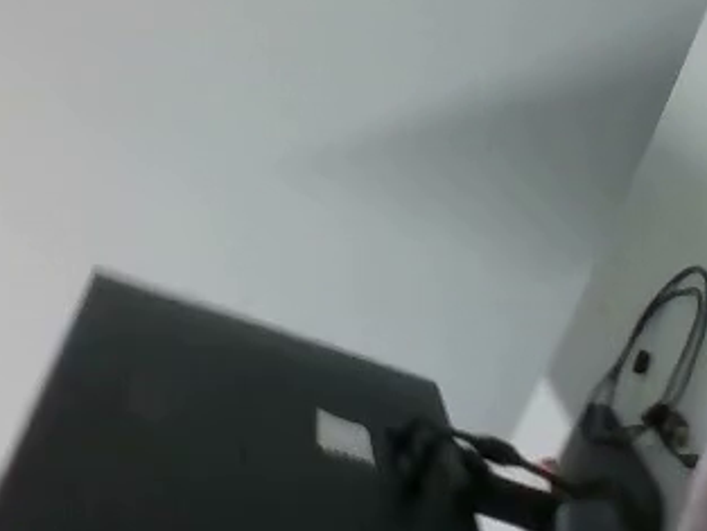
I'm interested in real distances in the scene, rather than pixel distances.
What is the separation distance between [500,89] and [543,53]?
0.053 metres

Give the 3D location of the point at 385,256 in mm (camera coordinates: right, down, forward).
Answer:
(30, -9, 1312)

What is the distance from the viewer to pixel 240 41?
49.06 inches

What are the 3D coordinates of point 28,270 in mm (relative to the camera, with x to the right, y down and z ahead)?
(-299, 4, 1295)

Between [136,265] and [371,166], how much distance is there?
238mm

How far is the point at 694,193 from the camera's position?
3.616 feet

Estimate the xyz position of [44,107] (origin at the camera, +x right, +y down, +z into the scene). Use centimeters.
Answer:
(-27.6, -14.3, 125.2)

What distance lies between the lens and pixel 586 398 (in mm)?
1206

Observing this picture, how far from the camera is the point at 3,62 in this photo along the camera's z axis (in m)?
1.239

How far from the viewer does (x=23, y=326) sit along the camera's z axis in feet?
4.304

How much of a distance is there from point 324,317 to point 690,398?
0.437 m

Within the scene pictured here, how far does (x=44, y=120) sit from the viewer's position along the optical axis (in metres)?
1.255

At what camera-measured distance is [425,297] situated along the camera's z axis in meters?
1.327

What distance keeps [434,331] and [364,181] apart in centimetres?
16.7

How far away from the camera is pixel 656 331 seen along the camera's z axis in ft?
3.594

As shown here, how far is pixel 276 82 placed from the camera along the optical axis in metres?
1.258

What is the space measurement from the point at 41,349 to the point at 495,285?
1.426 ft

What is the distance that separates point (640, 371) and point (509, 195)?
266mm
